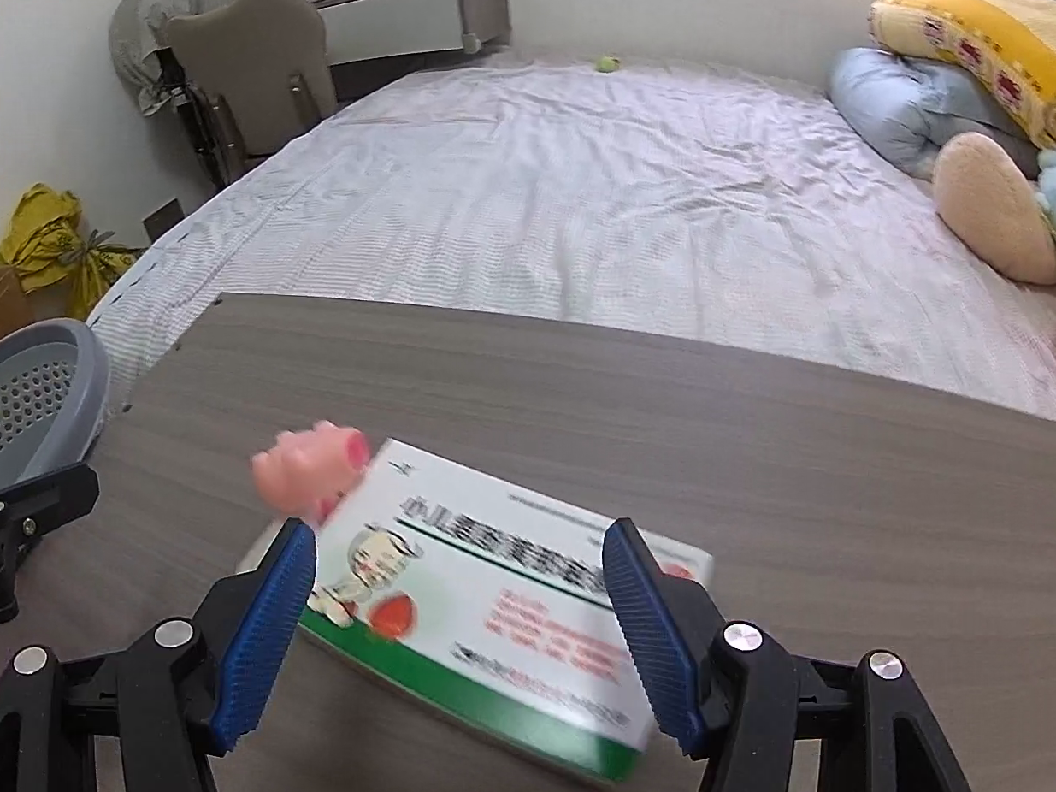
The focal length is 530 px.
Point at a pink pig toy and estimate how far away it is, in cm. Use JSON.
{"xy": [309, 471], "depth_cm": 17.7}
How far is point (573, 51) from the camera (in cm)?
129.8
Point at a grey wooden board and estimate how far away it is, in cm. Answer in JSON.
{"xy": [798, 475], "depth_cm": 19.5}
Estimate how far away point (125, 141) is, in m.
1.239
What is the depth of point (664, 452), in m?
0.216
